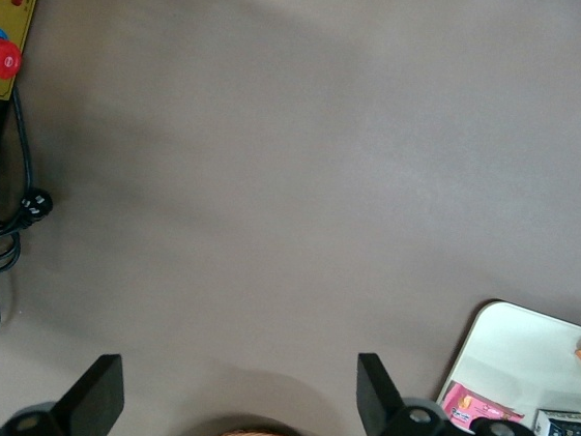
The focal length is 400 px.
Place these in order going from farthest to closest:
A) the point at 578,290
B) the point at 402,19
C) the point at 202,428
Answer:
the point at 202,428 → the point at 578,290 → the point at 402,19

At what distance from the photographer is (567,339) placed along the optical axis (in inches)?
21.00

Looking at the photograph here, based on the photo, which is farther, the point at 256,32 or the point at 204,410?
the point at 204,410

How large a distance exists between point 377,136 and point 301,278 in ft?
0.678

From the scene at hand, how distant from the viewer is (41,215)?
0.509 m

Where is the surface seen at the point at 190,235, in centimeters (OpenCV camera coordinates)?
(-13.2, 2.3, 52.6)

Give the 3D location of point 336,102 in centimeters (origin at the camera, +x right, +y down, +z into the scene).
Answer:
(5.6, -14.3, 49.4)

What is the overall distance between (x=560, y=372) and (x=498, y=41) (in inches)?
17.39

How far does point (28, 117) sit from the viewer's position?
50.8cm

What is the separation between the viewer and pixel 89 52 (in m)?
0.490

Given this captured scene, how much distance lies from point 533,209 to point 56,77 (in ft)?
2.049

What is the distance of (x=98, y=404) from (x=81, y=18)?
0.513m

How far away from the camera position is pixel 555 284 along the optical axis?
52.5 centimetres

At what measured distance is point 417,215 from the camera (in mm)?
515

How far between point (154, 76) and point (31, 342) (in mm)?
412

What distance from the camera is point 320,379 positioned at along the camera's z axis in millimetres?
558

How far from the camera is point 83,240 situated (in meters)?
0.533

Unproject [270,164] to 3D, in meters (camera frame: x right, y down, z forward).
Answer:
(-0.025, -0.068, 0.509)

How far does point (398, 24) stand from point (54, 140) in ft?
1.485

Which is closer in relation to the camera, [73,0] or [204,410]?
[73,0]

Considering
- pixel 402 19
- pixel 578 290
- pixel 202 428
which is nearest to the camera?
pixel 402 19

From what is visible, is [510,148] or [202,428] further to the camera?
[202,428]

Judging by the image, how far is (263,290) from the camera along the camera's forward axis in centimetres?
53.7
